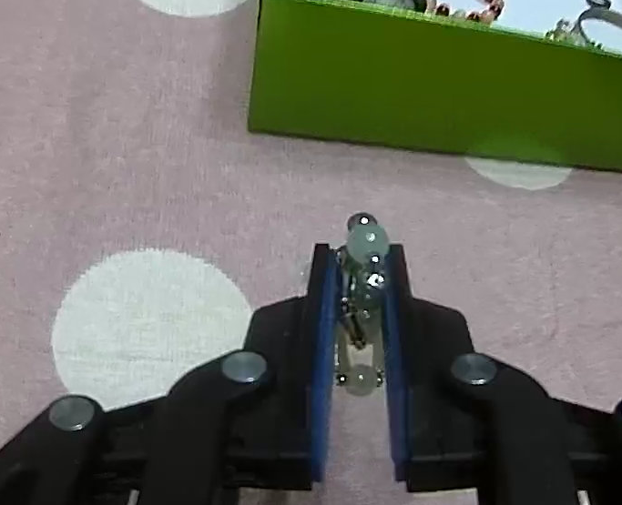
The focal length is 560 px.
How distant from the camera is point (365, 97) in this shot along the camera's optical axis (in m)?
0.215

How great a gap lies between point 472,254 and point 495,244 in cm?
1.3

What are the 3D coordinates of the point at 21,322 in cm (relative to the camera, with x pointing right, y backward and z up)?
(-10.2, -18.0, -3.0)

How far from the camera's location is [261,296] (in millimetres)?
202

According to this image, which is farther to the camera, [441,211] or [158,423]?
[441,211]

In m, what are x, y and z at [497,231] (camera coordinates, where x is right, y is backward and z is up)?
(0.079, -0.230, 0.007)

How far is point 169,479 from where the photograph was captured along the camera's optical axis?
6.4 cm

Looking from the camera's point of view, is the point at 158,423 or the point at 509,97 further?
the point at 509,97

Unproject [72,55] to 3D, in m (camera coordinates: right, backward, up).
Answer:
(-0.118, -0.243, 0.089)

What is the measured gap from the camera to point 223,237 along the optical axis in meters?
0.211

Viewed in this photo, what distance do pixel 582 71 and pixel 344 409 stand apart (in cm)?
15.7

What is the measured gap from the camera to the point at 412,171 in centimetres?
23.9

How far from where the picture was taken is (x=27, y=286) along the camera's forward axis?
7.35 inches

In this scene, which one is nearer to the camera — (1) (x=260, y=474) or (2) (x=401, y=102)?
(1) (x=260, y=474)

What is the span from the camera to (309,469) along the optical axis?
73mm

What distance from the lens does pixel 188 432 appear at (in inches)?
2.85

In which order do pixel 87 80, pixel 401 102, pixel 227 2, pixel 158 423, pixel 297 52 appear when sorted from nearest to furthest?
pixel 158 423 → pixel 297 52 → pixel 401 102 → pixel 87 80 → pixel 227 2

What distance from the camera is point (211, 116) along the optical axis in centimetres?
23.8

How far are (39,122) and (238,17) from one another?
11.9 centimetres

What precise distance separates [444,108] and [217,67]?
0.361 feet

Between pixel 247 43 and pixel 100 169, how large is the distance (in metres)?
0.103

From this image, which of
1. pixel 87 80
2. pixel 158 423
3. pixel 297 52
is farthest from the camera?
pixel 87 80

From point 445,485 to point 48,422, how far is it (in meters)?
0.057
